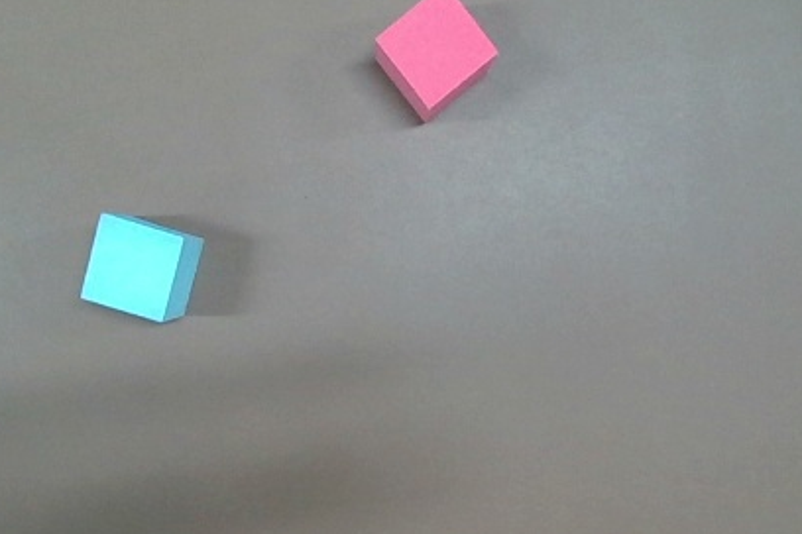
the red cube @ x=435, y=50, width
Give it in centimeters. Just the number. 6.7
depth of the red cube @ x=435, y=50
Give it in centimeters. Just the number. 50.4
